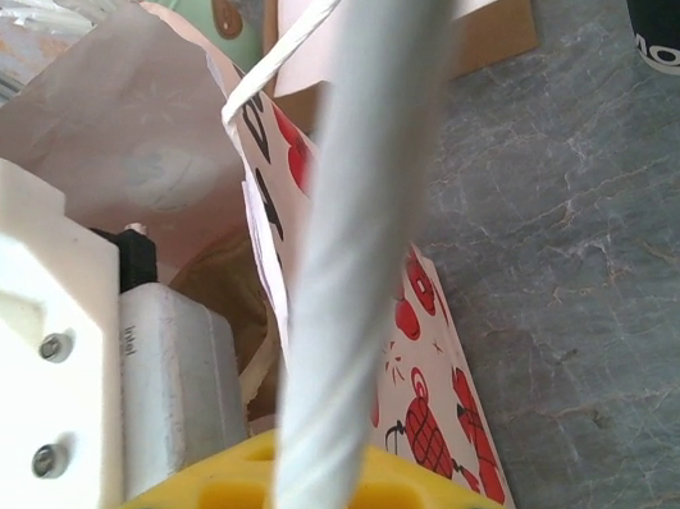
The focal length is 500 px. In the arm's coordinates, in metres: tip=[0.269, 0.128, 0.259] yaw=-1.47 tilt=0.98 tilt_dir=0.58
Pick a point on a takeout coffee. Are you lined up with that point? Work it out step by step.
Takeout coffee: pixel (669, 14)
Going straight down, the gripper lands at: (551, 457)
Error right in the image ≈ 0.103 m
Error up in the image ≈ 0.214 m
Image right, in the arm's axes = (cos(yaw), sin(yaw)) = (cos(-1.47), sin(-1.47)) = (0.101, -0.995)
Image up, in the arm's axes = (-sin(yaw), cos(yaw)) = (0.995, 0.101)
Move = error right * image right + error up * image up = 0.103 * (0.101, -0.995) + 0.214 * (0.995, 0.101) = (0.223, -0.081) m
New position = tip + move = (0.269, 0.128) + (0.223, -0.081) = (0.492, 0.047) m
Length of the move = sqrt(0.223^2 + (-0.081)^2) = 0.237 m
Lined up (within 0.02 m)? 0.237 >= 0.02, so no
